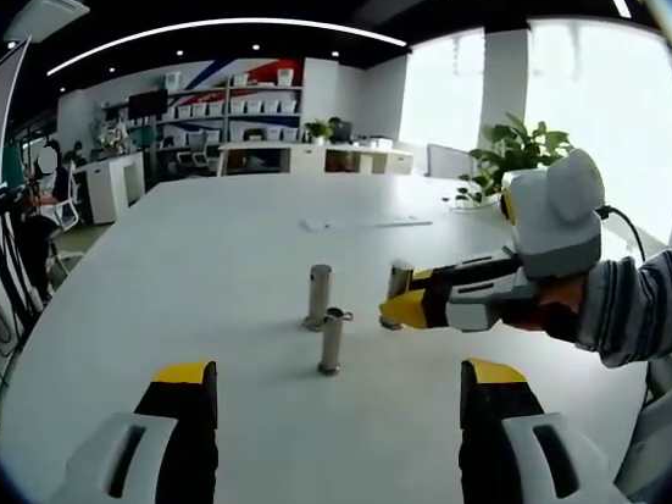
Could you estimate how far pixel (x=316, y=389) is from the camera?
18.1 centimeters
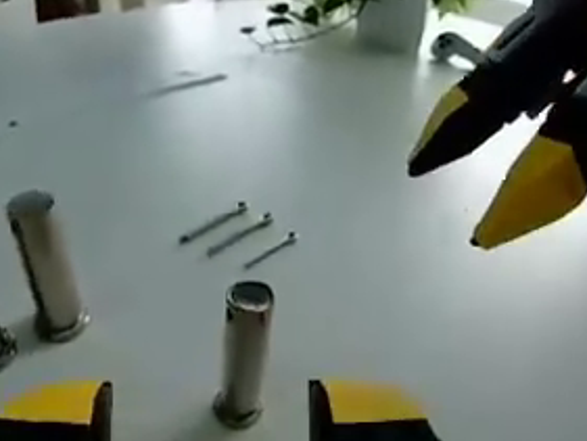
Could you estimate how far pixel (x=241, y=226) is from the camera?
25.8 centimeters
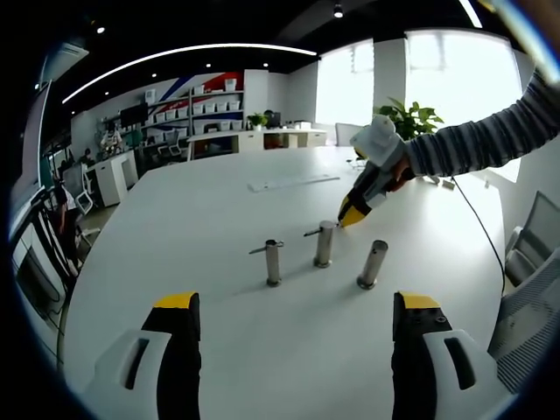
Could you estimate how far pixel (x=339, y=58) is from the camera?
277.9 centimeters
